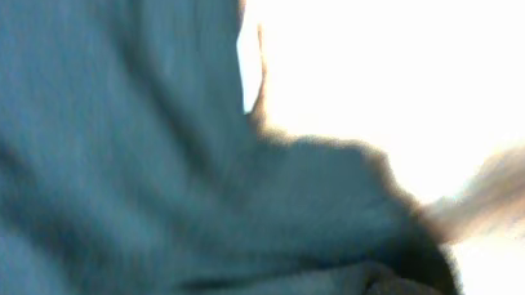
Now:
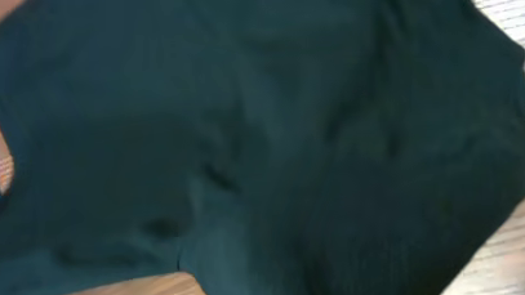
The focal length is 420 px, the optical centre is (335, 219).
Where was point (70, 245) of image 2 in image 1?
out of view
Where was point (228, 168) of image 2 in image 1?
out of view
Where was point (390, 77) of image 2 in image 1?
[286, 235]
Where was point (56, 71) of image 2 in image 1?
out of view
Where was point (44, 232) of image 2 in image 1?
out of view
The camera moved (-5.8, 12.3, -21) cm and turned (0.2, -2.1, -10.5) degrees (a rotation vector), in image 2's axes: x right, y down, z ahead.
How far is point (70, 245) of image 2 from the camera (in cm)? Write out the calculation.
Same point in image 1: out of view, so can't triangulate
Depth by eye ≈ 48.4 cm
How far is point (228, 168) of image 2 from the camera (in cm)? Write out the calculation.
Same point in image 1: out of view, so can't triangulate
Depth by eye ≈ 41.6 cm
